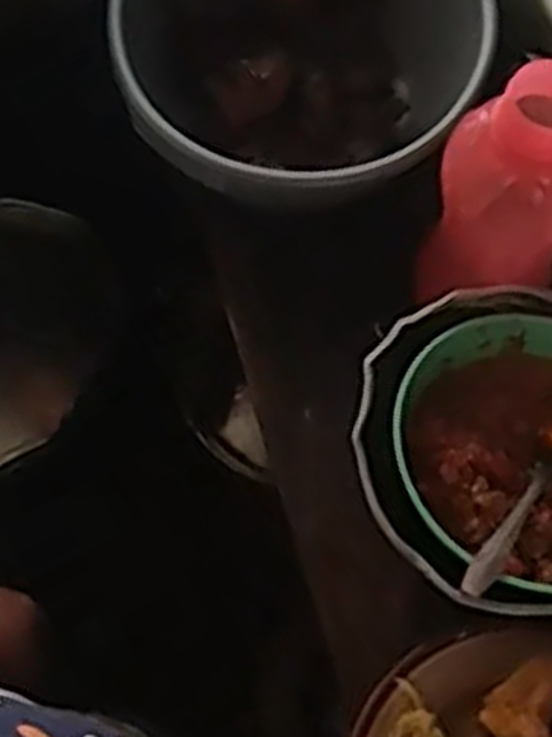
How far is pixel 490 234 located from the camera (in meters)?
0.57

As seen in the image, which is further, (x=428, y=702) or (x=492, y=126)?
(x=428, y=702)

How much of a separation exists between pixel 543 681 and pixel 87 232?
92.6cm

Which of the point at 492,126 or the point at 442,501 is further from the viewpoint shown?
the point at 442,501

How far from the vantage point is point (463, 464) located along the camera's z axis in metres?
0.62

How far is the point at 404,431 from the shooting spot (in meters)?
0.63

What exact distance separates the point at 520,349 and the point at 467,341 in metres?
0.04

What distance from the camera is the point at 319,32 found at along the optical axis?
799 millimetres

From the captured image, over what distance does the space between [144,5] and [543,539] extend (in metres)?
0.46

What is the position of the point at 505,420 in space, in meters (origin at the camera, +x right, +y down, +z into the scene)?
(0.133, 0.029, 0.651)

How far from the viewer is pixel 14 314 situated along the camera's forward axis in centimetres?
133.9

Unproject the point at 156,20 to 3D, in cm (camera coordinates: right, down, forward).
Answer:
(-8.7, -25.6, 79.0)

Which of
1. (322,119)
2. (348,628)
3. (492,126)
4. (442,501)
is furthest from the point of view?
(322,119)

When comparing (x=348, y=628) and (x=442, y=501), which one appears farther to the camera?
(x=348, y=628)

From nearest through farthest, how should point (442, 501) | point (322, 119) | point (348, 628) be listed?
point (442, 501) < point (348, 628) < point (322, 119)

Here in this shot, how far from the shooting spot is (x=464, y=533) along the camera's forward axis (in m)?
0.61

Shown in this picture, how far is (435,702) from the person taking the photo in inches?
24.76

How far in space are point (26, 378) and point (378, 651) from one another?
72.4 cm

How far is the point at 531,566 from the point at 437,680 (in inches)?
3.32

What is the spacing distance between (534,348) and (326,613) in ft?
0.67

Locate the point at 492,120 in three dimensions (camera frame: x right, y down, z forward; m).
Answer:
(0.107, -0.123, 0.544)

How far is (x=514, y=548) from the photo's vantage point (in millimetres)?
602

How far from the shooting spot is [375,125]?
78.3 cm
